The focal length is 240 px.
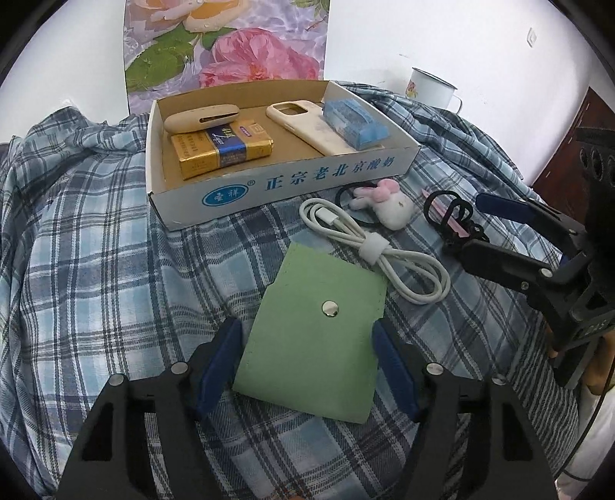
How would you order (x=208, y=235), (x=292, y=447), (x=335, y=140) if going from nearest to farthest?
(x=292, y=447), (x=208, y=235), (x=335, y=140)

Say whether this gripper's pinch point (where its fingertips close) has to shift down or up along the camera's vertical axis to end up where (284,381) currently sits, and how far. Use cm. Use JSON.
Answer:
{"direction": "down", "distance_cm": 2.3}

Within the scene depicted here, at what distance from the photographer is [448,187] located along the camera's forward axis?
23.1cm

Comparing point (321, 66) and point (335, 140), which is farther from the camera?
point (321, 66)

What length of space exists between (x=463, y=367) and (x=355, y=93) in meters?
0.38

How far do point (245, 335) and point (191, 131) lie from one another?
188mm

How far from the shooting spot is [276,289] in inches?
4.95

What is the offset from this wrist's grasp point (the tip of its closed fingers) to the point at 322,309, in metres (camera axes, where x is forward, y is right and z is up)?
(-0.007, 0.009, 0.008)

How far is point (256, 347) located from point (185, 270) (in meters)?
0.07

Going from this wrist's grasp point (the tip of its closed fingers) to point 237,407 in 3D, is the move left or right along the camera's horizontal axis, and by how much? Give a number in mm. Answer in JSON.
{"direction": "left", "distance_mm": 34}

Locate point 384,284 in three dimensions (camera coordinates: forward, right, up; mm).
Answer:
(142, 49, -15)

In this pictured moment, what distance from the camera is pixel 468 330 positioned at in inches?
5.31

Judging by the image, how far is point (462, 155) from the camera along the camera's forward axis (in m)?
0.27

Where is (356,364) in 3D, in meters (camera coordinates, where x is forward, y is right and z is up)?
(0.111, 0.026, -0.053)

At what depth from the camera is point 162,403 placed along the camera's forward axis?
54 mm

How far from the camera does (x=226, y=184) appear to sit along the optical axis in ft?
0.45

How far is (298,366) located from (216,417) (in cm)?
5.1

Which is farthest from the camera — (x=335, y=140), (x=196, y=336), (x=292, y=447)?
(x=335, y=140)

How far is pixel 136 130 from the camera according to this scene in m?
0.19

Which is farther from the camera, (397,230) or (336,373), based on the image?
(397,230)

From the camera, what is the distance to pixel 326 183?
183mm

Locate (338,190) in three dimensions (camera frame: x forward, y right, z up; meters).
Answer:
(0.195, 0.027, 0.060)

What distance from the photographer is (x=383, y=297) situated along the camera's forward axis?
0.14 m

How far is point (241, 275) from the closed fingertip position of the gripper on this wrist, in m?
0.05

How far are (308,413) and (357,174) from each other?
18.0 cm

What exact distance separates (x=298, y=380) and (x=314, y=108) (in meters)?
0.30

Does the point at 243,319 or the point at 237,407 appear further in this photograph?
the point at 243,319
